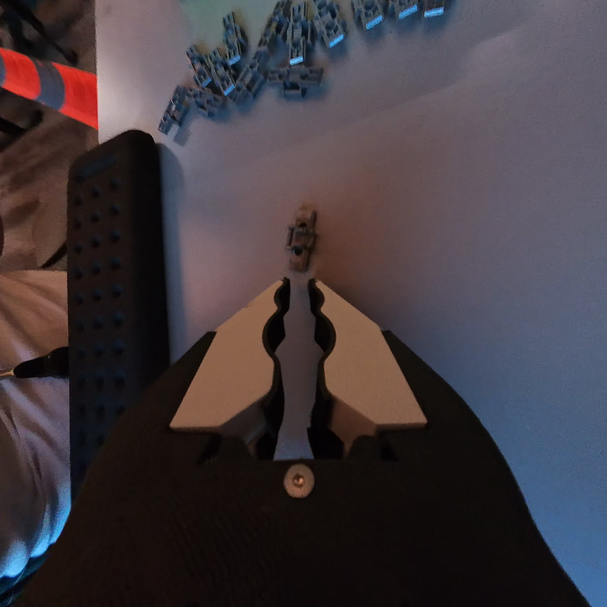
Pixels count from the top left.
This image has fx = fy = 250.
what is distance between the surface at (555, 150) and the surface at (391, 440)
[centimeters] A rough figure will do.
15

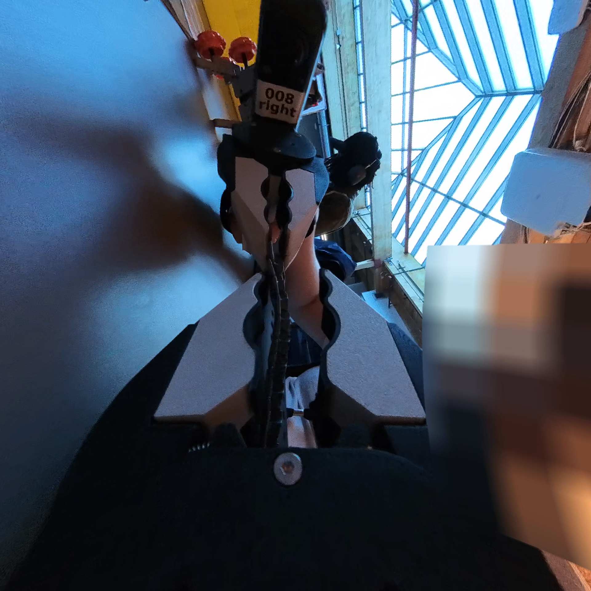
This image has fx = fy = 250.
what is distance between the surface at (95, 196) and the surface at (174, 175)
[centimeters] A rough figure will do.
9

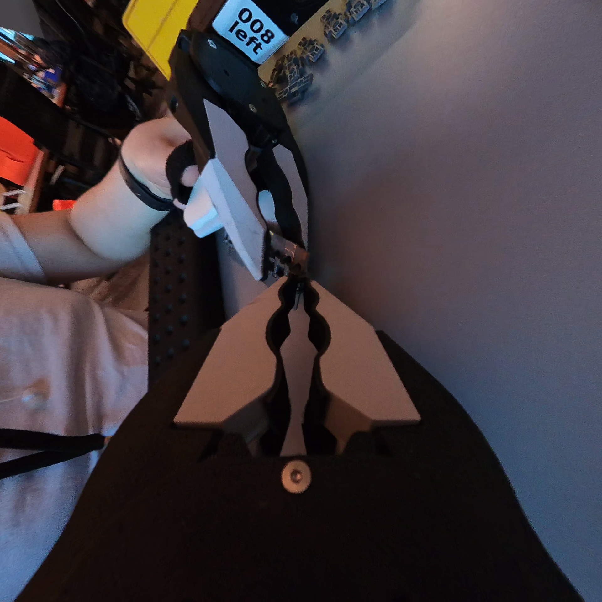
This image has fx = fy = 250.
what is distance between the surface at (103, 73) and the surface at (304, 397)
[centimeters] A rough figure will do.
362

